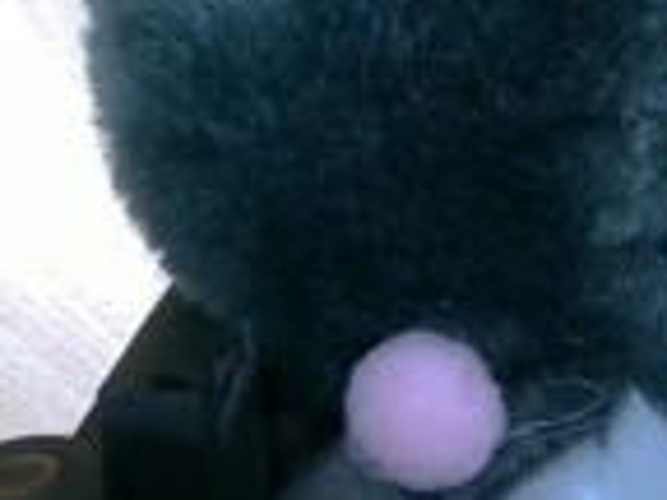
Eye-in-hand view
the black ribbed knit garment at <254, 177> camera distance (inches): black ribbed knit garment not visible
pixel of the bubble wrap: bubble wrap not found
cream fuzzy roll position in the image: no cream fuzzy roll in view
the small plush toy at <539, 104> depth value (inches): 2.3
